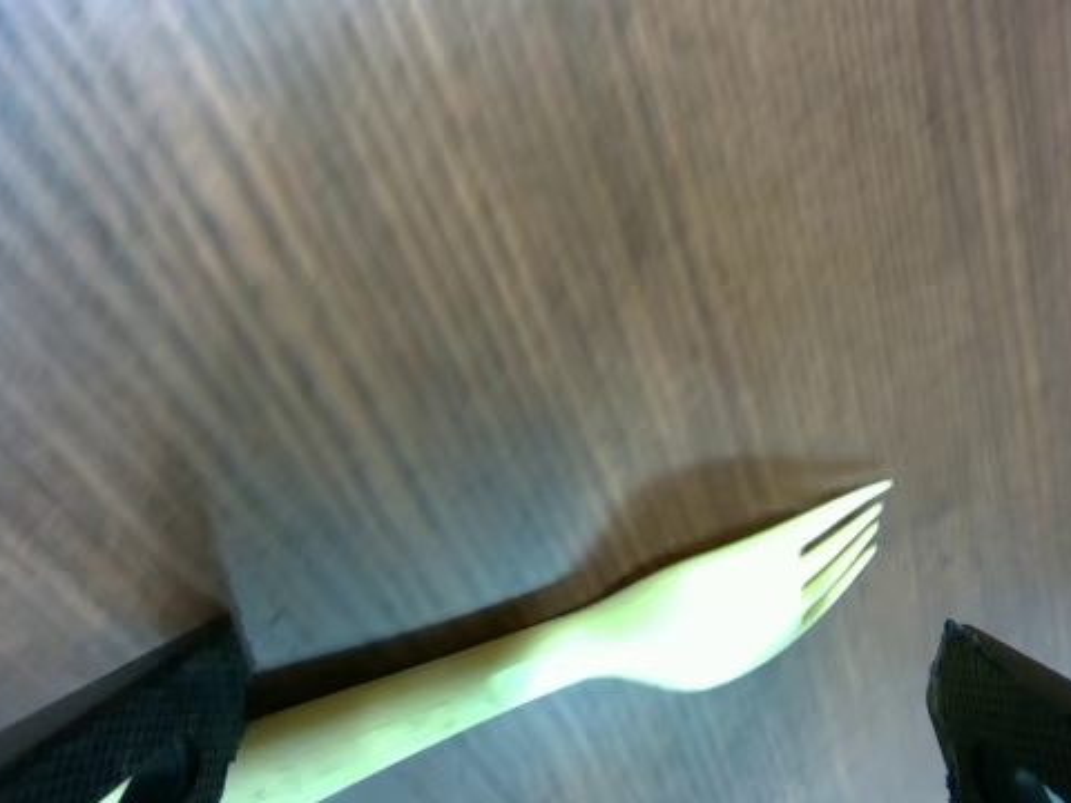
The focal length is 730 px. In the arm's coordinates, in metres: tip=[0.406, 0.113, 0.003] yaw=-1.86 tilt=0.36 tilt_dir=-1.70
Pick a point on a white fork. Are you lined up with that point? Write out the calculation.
White fork: at (679, 634)
Spot straight below the gripper: (537, 574)
Gap right in the picture ≈ 0.022 m
Gap up in the picture ≈ -0.012 m
Picture right, in the arm's axes = (cos(yaw), sin(yaw)) = (cos(-1.86), sin(-1.86)) = (-0.285, -0.958)
Picture up, in the arm's axes = (-sin(yaw), cos(yaw)) = (0.958, -0.285)
Move = gap right × picture right + gap up × picture up = 0.022 × (-0.285, -0.958) + (-0.012) × (0.958, -0.285) = (-0.018, -0.018) m
New position = tip + move = (0.406, 0.113) + (-0.018, -0.018) = (0.388, 0.095) m
Distance to move = √((-0.018)² + (-0.018)²) = 0.025 m
Lined up (within 0.02 m)? 0.025 ≥ 0.02, so no
